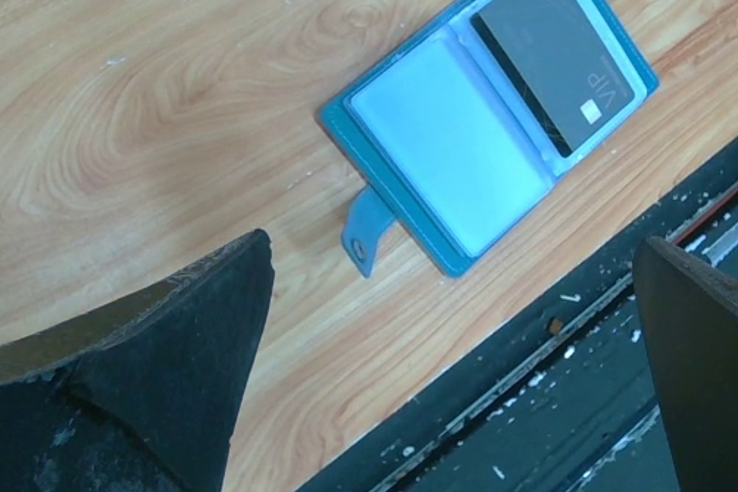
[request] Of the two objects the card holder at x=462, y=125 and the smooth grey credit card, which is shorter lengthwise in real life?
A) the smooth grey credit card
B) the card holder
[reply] A
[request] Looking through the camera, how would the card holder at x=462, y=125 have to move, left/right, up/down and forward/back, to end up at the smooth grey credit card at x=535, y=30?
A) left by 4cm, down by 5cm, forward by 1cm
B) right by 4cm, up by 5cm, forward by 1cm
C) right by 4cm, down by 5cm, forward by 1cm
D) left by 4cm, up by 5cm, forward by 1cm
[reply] B
